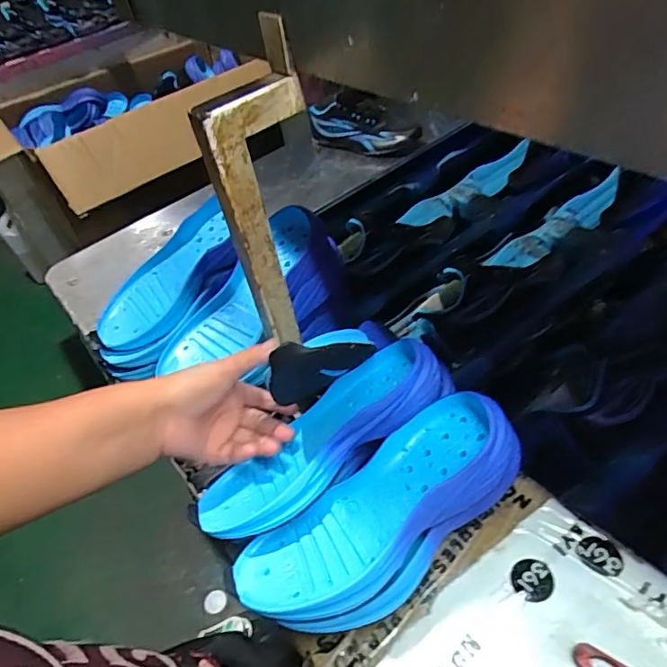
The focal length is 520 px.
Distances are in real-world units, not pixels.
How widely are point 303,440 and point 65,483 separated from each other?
19.4 cm

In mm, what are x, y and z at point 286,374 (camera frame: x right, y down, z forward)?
(-36, 31, 392)

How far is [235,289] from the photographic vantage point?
0.559 metres

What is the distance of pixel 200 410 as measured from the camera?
42.1 centimetres

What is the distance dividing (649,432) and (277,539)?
1.247ft

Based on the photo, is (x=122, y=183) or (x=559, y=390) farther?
(x=122, y=183)

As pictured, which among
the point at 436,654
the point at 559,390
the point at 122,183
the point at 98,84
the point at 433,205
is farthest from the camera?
the point at 98,84

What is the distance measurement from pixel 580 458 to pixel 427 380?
21.5cm

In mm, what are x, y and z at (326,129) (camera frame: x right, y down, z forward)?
(-13, -382, 976)

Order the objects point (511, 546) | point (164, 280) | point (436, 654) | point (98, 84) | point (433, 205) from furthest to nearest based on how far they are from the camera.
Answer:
point (98, 84) > point (433, 205) > point (164, 280) > point (511, 546) > point (436, 654)

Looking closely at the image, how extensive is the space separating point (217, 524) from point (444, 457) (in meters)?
0.188

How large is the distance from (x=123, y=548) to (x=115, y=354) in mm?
874

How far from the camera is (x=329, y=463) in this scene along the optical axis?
42.1cm

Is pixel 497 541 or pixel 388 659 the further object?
pixel 497 541

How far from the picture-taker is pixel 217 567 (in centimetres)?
118.7

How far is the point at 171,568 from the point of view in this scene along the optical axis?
1.210 metres

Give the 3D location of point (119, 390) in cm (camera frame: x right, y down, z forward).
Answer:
(-16.6, 4.4, 40.2)

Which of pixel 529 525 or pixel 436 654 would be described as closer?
pixel 436 654

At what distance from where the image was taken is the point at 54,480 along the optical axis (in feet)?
1.219

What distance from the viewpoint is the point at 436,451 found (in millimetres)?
409

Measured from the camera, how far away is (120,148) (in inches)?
45.51

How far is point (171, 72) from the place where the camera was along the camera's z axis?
4.490ft

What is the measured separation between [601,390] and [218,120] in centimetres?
44.4
